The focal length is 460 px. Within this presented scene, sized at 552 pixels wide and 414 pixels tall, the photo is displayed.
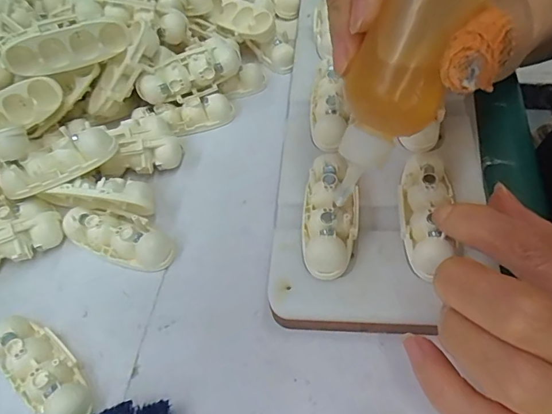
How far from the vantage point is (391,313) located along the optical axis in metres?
0.194

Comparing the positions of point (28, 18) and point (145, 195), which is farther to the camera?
point (28, 18)

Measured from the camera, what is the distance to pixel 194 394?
0.646ft

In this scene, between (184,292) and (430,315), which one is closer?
(430,315)

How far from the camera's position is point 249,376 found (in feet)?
0.651

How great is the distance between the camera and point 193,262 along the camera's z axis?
0.771ft

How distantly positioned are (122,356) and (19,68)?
16.2 centimetres

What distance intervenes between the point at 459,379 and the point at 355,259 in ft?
0.230

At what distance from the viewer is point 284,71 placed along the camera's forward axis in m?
0.312

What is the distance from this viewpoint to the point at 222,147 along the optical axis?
0.922 feet

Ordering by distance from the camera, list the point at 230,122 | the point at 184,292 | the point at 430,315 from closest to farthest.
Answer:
the point at 430,315 < the point at 184,292 < the point at 230,122

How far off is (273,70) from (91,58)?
11.4 centimetres

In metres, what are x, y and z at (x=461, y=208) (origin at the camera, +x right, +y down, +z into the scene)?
(0.072, 0.001, 0.177)

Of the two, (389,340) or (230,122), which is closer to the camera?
(389,340)

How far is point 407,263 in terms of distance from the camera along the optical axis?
0.200 metres

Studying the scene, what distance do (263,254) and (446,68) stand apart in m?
0.129

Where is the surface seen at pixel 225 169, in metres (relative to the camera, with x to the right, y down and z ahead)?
(-0.029, -0.022, 0.270)

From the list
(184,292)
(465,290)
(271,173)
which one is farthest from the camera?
(271,173)

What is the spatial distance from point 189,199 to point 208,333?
0.081 metres

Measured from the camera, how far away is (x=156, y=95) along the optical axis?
27.6cm

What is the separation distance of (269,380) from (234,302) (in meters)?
0.041

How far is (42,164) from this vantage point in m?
0.240

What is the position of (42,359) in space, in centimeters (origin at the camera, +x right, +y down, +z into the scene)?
(-10.2, 6.7, 20.5)
